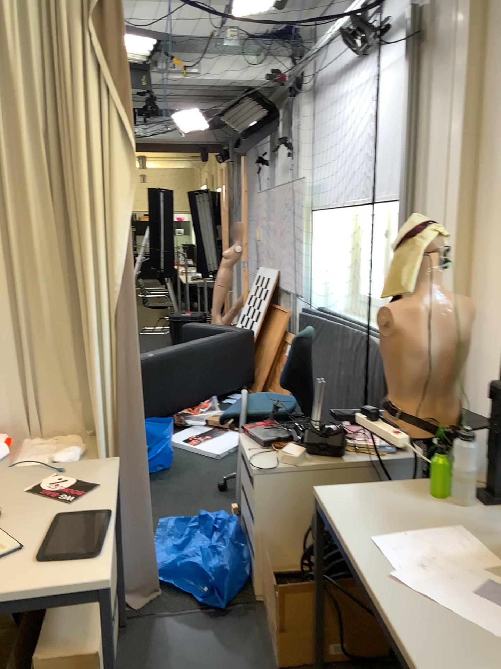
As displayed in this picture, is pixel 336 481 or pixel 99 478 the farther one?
pixel 336 481

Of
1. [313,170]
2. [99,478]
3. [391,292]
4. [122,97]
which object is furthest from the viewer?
[313,170]

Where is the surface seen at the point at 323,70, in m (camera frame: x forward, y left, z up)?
(4.16, -0.55, 1.92)

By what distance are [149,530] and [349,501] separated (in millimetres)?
1063

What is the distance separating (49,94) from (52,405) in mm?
1306

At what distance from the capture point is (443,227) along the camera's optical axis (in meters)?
2.65

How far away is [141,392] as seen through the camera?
4.34 metres

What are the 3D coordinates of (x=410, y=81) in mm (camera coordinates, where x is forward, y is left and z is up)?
(2771, -799, 1226)

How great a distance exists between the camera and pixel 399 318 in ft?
6.64

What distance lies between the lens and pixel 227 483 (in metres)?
3.50

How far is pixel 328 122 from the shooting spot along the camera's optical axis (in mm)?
4152

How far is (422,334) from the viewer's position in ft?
6.59

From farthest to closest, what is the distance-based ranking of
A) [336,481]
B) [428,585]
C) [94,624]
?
[336,481]
[94,624]
[428,585]

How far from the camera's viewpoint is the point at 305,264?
4.73 m

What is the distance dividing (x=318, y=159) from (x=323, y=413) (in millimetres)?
2021

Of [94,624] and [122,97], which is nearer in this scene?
[94,624]

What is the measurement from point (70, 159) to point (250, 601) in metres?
2.00

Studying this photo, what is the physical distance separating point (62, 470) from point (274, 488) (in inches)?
34.7

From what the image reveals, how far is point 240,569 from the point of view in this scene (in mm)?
2461

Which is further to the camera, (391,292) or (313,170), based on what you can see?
(313,170)

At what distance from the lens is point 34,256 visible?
231 centimetres

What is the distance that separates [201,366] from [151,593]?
2529 millimetres

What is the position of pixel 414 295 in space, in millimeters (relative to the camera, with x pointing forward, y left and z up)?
(2033, -606, 116)
